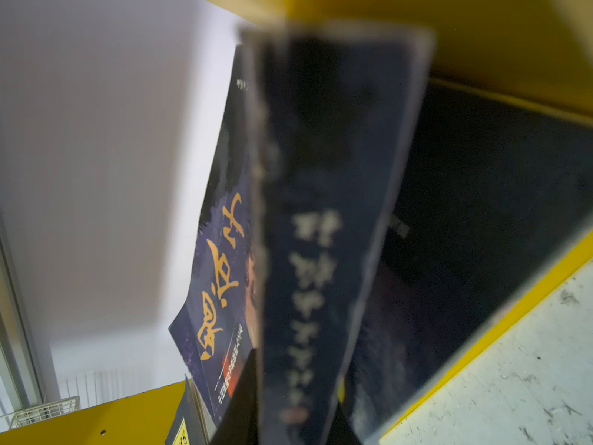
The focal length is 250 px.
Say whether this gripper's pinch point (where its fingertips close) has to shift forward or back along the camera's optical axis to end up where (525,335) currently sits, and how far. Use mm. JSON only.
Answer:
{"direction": "forward", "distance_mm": 94}

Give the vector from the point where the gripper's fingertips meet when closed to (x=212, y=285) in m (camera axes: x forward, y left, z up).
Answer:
(0.062, 0.047, 0.010)

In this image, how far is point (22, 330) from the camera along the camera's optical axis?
0.32m

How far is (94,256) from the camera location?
0.33 metres

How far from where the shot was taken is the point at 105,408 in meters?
0.35

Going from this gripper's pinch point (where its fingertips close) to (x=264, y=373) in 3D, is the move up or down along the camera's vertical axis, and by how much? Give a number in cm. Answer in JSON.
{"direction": "up", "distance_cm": 1.7}

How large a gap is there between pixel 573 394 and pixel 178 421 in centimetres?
37.4

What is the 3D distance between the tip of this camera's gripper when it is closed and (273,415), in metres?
0.04

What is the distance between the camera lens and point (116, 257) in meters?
0.34

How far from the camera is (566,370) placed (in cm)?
17.4

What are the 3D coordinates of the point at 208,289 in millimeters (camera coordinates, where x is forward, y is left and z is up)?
(163, 59, -42)

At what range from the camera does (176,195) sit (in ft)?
1.10

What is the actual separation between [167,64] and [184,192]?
0.483 ft

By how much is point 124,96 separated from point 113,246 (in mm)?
189

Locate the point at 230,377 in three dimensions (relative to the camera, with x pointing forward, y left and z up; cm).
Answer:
(14.1, 3.8, -8.2)

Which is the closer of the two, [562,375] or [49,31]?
[562,375]

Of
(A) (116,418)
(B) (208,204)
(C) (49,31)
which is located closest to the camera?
(B) (208,204)

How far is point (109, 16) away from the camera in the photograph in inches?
8.32

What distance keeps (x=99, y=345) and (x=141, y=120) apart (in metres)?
0.38

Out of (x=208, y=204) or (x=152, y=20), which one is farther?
(x=152, y=20)

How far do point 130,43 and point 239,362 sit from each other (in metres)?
0.28

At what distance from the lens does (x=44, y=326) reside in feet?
1.14

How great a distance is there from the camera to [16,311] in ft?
0.98

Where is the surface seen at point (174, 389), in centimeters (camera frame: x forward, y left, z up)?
(40.3, 20.2, -25.7)

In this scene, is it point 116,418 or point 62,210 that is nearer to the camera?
point 62,210

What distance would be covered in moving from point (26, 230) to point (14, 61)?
0.17 meters

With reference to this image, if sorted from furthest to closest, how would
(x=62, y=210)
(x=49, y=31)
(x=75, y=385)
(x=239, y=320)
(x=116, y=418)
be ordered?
(x=75, y=385), (x=116, y=418), (x=62, y=210), (x=49, y=31), (x=239, y=320)
